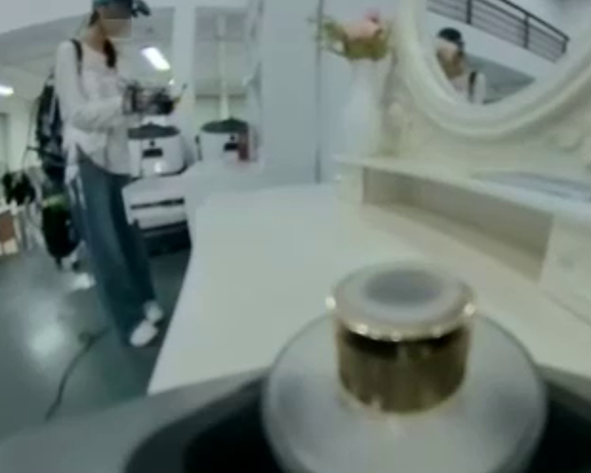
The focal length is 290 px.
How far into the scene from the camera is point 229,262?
0.336m

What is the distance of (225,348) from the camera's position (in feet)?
0.644

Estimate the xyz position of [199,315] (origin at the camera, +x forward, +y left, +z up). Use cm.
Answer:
(23.7, 7.9, -6.2)

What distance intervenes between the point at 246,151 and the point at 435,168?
1.603 meters

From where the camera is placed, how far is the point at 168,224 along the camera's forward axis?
8.319 feet

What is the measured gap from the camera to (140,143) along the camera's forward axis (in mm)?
2233

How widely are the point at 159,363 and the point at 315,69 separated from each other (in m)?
1.280

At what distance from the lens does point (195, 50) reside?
2926mm

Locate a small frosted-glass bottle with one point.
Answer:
[401,454]

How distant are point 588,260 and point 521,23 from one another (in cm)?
492.7

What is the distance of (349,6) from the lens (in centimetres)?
82.5

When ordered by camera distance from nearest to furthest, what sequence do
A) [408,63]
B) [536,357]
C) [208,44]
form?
[536,357], [408,63], [208,44]

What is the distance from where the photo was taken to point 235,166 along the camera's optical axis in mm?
1520

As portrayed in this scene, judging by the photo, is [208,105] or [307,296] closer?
[307,296]

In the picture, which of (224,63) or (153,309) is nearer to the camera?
(153,309)

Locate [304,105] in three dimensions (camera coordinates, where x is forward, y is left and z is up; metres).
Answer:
(1.204, -0.015, 0.564)

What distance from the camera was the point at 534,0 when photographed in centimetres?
240.8

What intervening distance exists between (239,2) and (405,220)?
3.458 metres
